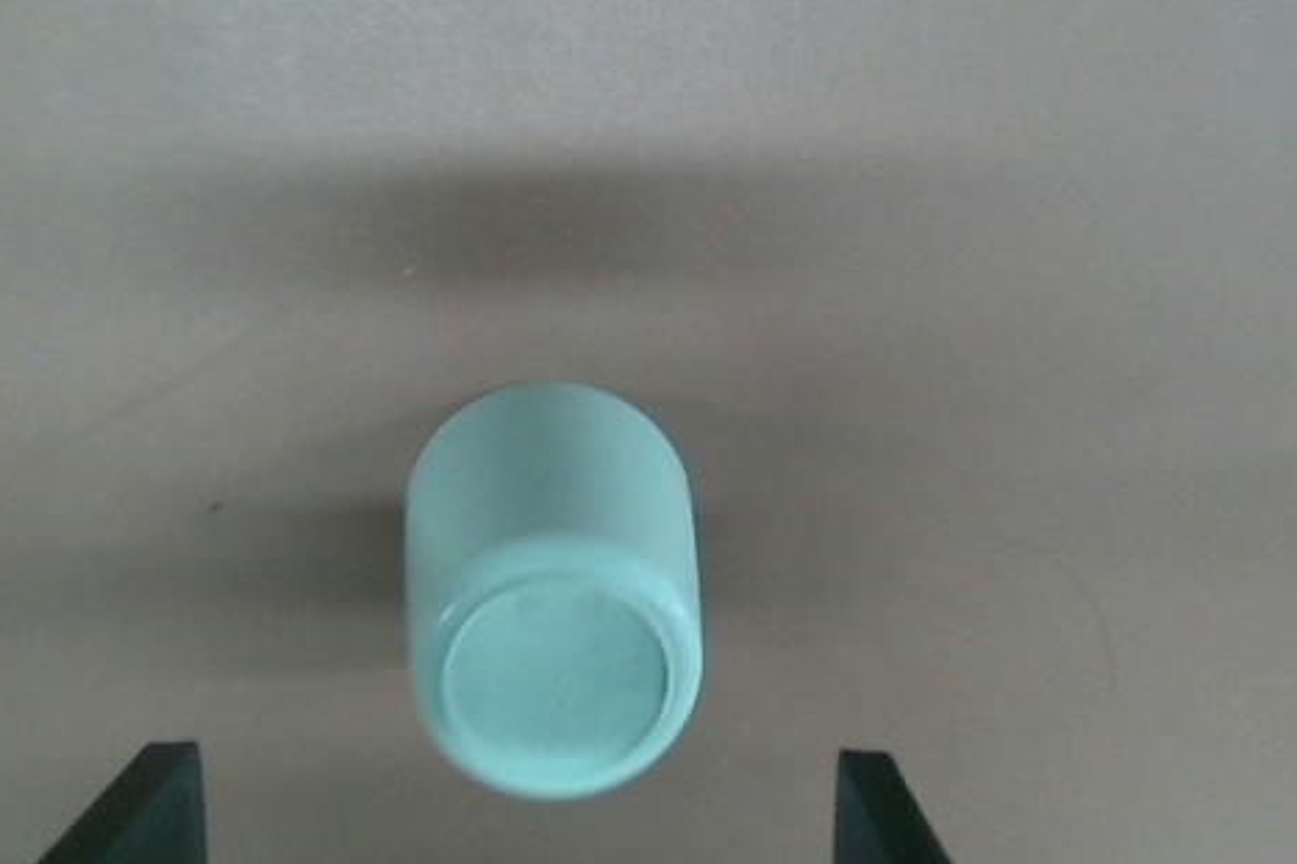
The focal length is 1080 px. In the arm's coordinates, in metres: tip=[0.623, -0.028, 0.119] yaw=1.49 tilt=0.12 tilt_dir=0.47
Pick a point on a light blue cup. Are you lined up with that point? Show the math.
Light blue cup: pixel (548, 520)
Spot straight below the gripper: (528, 657)
Gap right in the image ≈ 0.005 m
Gap up in the image ≈ 0.022 m
Image right, in the arm's axes = (cos(yaw), sin(yaw)) = (cos(1.49), sin(1.49)) = (0.081, 0.997)
Image up, in the arm's axes = (-sin(yaw), cos(yaw)) = (-0.997, 0.081)
Move = gap right · image right + gap up · image up = 0.005 · (0.081, 0.997) + 0.022 · (-0.997, 0.081) = (-0.022, 0.007) m
New position = tip + move = (0.623, -0.028) + (-0.022, 0.007) = (0.601, -0.021) m
Length of the move = √((-0.022)² + 0.007²) = 0.023 m
Lined up (within 0.02 m)? 0.023 ≥ 0.02, so no
